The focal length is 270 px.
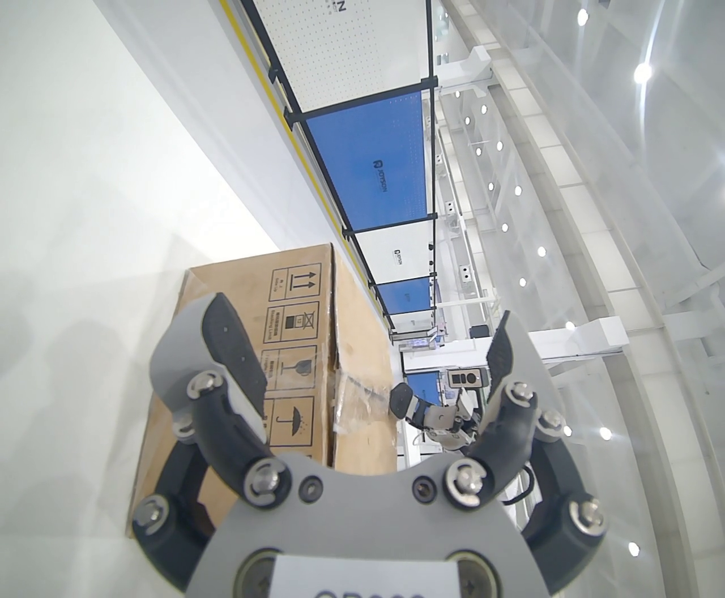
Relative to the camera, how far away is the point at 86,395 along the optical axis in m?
0.181

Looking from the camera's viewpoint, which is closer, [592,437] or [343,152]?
[343,152]

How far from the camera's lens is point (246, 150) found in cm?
144.3

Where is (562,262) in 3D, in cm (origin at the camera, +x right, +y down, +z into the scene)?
(428.3, -82.1, 583.8)

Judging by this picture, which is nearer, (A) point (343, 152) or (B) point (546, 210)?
(A) point (343, 152)

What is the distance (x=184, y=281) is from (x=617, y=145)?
7.157 m

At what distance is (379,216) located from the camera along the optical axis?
3047 mm

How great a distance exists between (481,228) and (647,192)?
12.685 feet

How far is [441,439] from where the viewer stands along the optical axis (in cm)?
42.9

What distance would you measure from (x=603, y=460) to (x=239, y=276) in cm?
778.9

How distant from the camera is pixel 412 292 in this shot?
4.593m

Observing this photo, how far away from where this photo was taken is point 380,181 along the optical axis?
8.653 feet

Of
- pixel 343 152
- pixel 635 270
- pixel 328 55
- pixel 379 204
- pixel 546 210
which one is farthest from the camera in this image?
pixel 546 210

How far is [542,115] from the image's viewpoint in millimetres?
6084

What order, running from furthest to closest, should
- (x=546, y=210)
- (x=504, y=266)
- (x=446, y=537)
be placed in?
(x=504, y=266)
(x=546, y=210)
(x=446, y=537)

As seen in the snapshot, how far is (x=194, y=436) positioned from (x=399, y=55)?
2.374m

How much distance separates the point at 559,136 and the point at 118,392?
8183 millimetres

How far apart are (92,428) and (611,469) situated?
25.467ft

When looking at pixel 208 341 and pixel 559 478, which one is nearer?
pixel 559 478

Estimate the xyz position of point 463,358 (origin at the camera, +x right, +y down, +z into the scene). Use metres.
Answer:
(2.150, 1.327, 6.067)

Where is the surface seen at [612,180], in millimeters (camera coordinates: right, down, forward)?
(4771, -2331, 4983)

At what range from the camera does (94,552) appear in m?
0.162

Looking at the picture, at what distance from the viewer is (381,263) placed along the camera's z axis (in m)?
3.824
